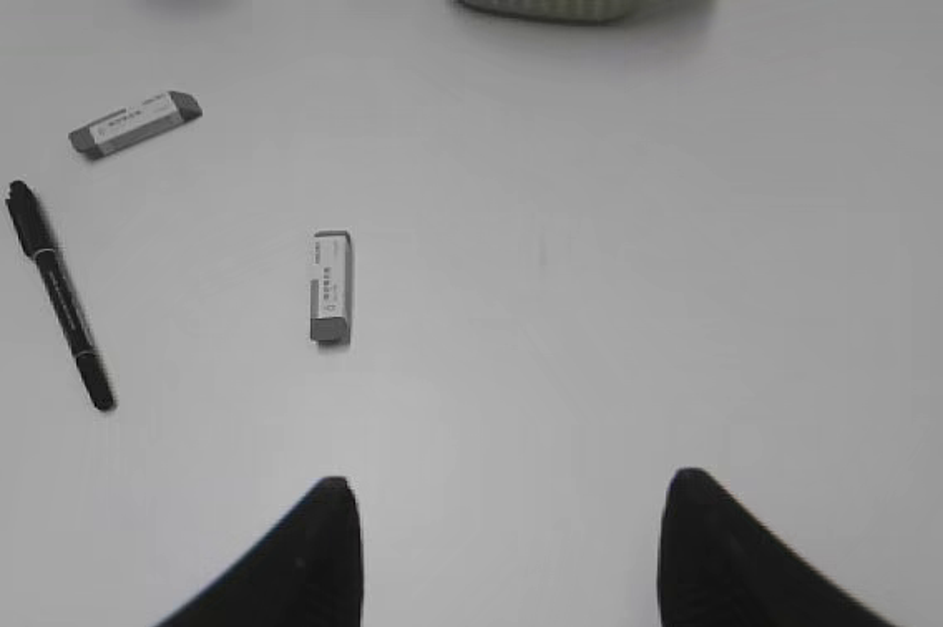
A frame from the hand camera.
how much do i slide the jaws over and up or down so they're lined up on the eraser at (165,111)
Answer in cm. Use signs: + is left and down.
(+17.1, -1.9)
Hey, is the pen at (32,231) within 30 centimeters of your fingertips right now?
no
What's the depth of the eraser at (165,111) in this frame? Answer in cm.
41.9
